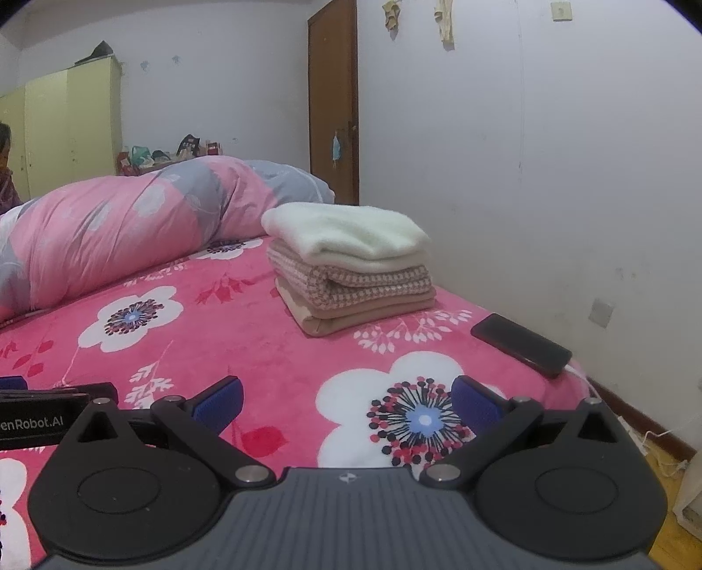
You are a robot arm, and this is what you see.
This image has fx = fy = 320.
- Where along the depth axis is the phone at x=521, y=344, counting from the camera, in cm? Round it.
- 43 centimetres
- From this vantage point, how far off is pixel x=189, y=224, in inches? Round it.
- 31 inches
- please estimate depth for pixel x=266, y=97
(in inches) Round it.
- 88 inches
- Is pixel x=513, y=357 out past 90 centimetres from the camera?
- No
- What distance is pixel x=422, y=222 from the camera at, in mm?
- 1605 millimetres
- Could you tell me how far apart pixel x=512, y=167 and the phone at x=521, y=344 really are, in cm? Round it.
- 91 centimetres
